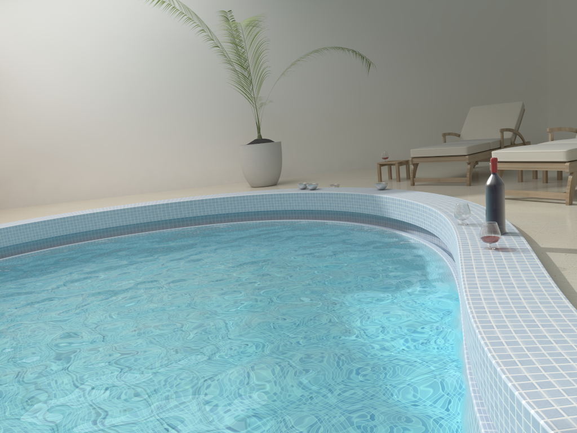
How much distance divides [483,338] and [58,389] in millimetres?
1814

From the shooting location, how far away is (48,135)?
7.97 m

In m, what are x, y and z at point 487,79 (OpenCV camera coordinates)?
(3.52, -2.43, 8.85)

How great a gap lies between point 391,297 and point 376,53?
6.47 metres

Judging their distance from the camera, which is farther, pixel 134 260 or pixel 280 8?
pixel 280 8

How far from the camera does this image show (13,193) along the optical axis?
803 centimetres

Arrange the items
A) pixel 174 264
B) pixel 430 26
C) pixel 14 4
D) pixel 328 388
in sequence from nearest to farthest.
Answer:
pixel 328 388, pixel 174 264, pixel 14 4, pixel 430 26

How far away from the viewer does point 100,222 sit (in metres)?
5.86

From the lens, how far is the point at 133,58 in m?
7.97

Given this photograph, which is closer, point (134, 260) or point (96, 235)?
point (134, 260)

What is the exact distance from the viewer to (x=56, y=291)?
385cm

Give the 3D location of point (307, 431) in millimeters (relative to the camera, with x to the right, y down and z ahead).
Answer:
(66, 748, 1743)

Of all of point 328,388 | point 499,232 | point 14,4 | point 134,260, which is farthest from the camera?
point 14,4

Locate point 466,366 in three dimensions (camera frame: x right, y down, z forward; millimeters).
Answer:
(739, 624, 2077)

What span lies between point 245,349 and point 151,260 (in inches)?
93.6

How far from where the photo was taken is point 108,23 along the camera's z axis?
7850mm

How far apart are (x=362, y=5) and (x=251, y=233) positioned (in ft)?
16.5

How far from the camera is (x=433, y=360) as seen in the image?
216cm

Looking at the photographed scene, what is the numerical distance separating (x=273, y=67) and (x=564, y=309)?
7.25 metres

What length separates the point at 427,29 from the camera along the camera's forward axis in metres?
8.57

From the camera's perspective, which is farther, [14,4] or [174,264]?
[14,4]

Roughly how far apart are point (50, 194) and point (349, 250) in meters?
5.90

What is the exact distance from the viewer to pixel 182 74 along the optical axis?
26.6 feet
